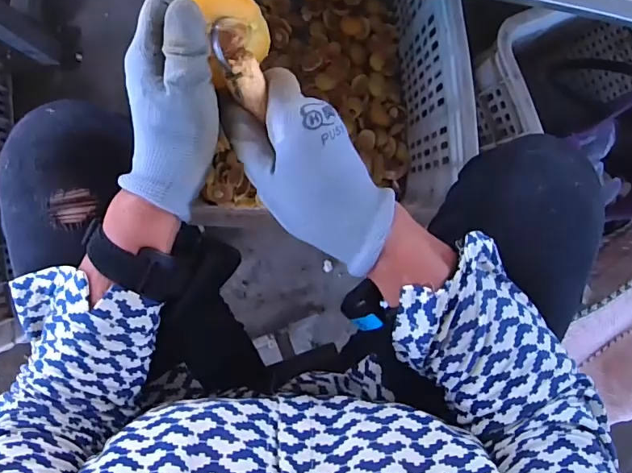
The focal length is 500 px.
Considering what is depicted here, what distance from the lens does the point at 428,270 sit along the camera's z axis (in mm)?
291

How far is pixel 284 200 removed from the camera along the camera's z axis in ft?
0.945

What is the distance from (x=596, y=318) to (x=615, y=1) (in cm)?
36.2

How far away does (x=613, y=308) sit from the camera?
0.548 meters

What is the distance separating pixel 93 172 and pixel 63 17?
1.849 ft

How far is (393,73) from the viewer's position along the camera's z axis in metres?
0.737

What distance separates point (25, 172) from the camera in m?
0.305

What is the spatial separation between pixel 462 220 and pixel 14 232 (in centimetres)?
33.8

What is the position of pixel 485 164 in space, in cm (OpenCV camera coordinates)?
(14.1, -5.1, 38.9)

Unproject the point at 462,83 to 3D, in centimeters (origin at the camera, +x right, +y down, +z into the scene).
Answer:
(16.8, -15.5, 51.1)

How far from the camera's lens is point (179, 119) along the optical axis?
261mm

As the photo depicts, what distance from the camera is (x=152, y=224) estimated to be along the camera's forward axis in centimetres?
28.2

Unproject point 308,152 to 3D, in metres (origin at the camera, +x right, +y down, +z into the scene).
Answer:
(-0.004, -0.046, 0.275)

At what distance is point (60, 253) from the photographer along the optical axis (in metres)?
0.327

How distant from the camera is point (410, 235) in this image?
0.297m

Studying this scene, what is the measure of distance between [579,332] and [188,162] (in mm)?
539
